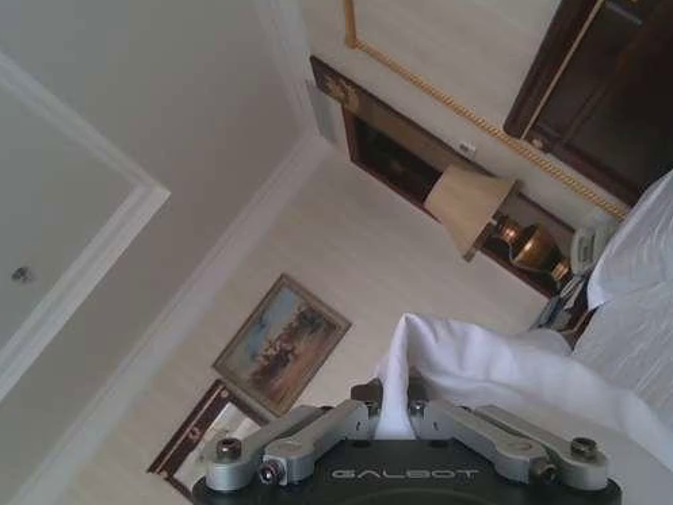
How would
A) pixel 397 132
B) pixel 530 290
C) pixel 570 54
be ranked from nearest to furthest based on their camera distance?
1. pixel 570 54
2. pixel 397 132
3. pixel 530 290

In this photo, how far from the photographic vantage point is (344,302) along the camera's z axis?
367.0 cm

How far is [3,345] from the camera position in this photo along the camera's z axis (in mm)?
2693

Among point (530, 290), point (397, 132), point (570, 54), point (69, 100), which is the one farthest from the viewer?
point (530, 290)

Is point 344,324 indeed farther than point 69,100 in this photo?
Yes

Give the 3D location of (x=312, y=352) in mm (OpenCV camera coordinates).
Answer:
(-162, 684, 3608)

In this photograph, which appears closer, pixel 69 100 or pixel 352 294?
pixel 69 100

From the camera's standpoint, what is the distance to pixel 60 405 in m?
3.286

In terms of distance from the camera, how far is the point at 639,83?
4.571ft

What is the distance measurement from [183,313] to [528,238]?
244.2 cm

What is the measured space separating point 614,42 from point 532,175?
3.184ft

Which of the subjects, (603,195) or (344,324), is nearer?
(603,195)

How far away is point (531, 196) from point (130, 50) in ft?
5.967

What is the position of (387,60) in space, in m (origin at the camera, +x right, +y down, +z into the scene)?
(0.222, -0.820, 2.285)

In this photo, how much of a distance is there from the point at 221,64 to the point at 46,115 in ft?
2.829

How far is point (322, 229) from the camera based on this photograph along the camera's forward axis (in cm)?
379.9

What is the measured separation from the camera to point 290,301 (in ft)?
12.138

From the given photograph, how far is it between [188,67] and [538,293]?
257.4cm

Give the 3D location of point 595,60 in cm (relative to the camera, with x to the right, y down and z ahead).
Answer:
(70.4, -52.3, 142.3)

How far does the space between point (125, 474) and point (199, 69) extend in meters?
2.672

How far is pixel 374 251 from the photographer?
3732 mm

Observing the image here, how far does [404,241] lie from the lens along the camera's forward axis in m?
3.726

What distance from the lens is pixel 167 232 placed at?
123.04 inches
